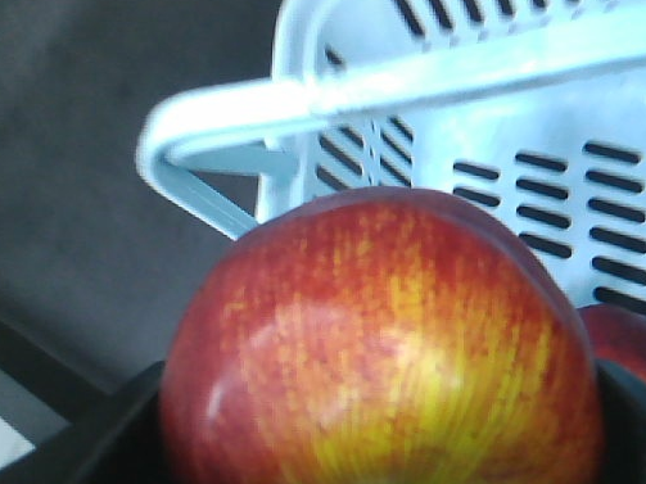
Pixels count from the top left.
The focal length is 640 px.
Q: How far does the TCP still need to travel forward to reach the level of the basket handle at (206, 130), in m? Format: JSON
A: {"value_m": 0.080}
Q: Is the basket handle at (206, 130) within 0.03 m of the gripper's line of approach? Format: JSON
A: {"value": false}
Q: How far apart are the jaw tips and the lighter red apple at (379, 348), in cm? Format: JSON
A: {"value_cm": 3.9}
